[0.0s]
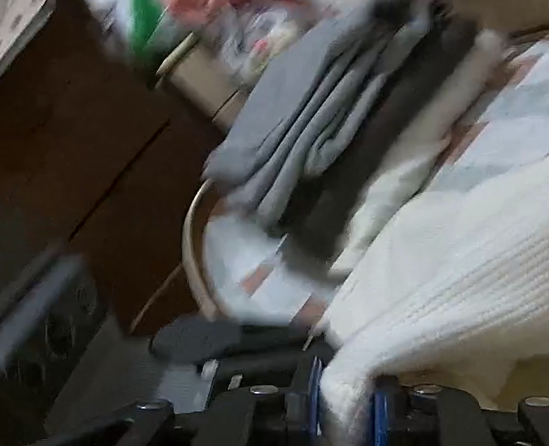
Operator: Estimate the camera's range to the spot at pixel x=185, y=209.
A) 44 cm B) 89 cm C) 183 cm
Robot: B
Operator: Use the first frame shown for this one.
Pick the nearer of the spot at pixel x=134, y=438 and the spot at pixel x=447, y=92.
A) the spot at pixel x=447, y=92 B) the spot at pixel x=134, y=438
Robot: B
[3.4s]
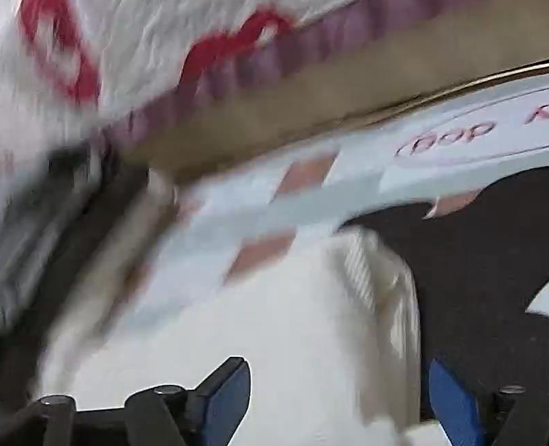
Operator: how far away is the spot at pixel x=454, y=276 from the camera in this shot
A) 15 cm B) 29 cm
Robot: B
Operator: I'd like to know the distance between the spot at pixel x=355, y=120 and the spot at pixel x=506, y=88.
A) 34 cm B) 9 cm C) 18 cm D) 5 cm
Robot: C
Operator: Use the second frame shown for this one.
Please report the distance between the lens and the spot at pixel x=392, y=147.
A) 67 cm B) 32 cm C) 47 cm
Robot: C
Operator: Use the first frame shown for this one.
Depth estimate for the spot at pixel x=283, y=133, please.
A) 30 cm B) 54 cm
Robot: B
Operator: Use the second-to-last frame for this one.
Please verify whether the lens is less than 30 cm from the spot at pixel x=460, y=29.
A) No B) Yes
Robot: A
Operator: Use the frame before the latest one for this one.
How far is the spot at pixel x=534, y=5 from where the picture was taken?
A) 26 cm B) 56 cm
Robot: B
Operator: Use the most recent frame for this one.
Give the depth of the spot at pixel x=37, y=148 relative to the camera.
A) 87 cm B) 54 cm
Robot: A
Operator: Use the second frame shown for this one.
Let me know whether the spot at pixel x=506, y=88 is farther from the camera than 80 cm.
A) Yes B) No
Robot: B
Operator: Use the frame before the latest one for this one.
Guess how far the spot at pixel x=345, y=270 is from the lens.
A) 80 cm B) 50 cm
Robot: B
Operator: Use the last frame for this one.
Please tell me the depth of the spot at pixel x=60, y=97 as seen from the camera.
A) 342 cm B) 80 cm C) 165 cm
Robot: B
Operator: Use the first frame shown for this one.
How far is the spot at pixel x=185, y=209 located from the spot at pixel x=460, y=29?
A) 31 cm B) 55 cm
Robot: B
